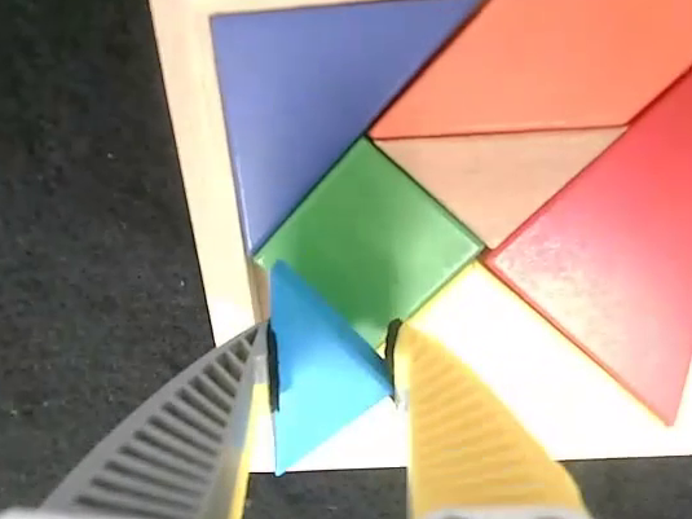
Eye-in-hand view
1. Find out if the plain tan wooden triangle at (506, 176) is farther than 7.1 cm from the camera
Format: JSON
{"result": true}
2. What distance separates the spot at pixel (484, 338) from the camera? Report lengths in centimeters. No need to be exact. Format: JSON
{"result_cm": 14}
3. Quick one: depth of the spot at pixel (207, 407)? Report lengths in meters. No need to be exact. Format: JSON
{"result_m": 0.10}
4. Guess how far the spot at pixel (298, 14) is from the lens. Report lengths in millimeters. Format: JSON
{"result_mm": 113}
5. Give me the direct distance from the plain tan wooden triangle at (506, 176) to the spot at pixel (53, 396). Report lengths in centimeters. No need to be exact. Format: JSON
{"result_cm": 13}
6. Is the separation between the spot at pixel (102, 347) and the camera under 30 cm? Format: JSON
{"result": true}
